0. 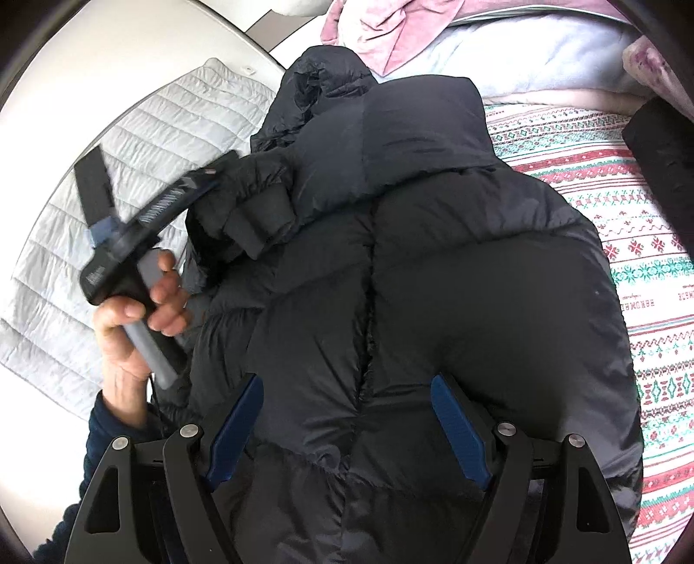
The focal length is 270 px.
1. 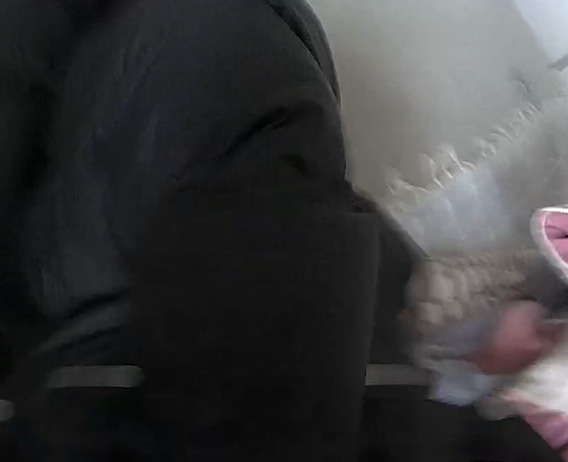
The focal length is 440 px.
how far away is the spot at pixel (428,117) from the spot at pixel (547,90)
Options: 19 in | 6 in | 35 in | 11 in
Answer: 19 in
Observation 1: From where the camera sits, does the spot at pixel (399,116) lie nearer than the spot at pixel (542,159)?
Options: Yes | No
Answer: Yes
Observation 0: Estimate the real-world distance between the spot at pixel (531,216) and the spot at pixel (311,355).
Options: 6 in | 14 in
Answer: 6 in
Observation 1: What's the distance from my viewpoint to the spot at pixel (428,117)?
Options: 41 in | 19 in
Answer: 19 in
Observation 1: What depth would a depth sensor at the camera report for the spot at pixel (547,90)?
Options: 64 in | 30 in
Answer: 30 in
